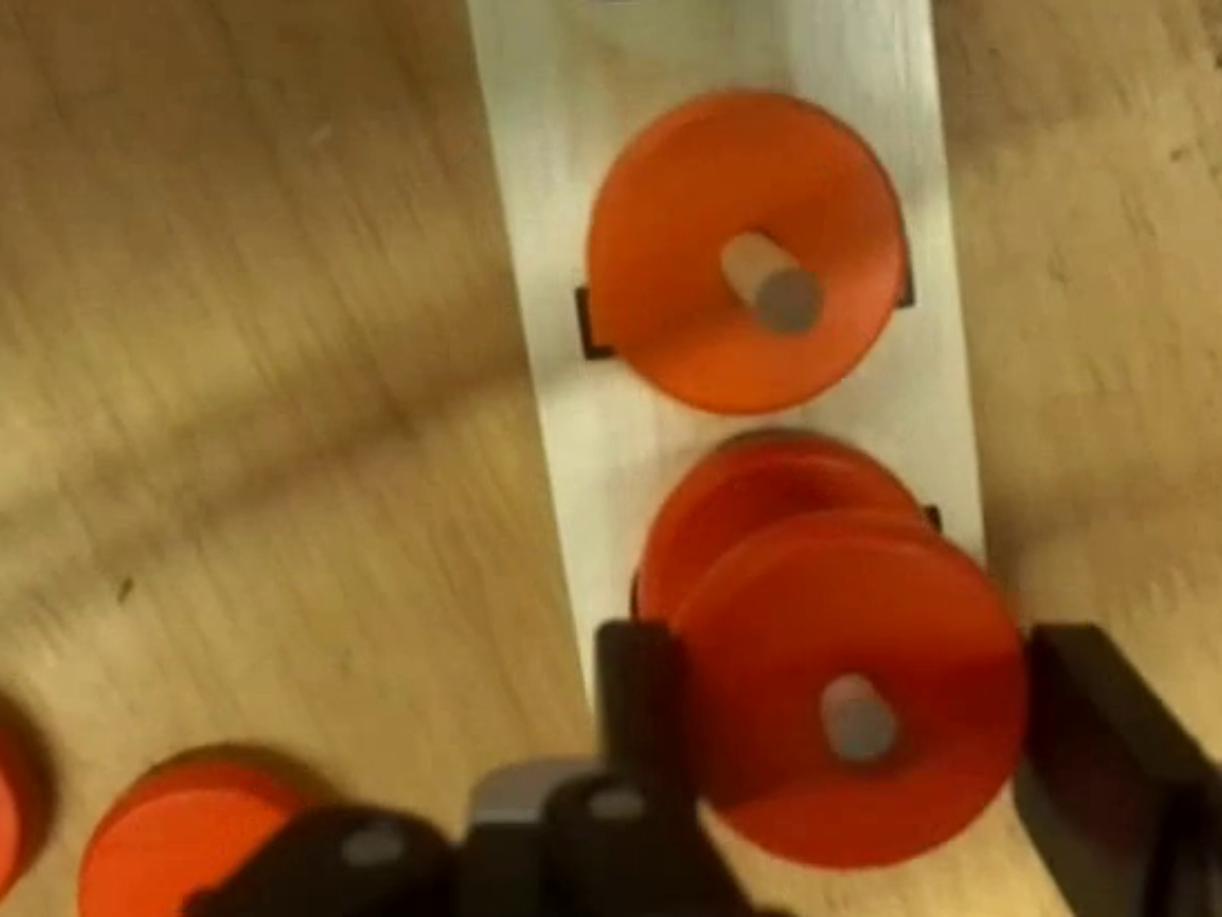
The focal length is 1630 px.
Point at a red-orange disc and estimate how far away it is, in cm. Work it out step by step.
Position in the image: (749, 165)
Opposite edges: (655, 386), (834, 118)
Apparent span = √((834 - 655)² + (386 - 118)²) = 322 px
Physical span ≈ 3.8 cm
Depth = focal length × physical span / apparent span = 1630 × 3.8 / 322 = 19.2 cm
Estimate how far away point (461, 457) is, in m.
0.21
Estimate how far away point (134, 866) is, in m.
0.22
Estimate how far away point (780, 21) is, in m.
0.20
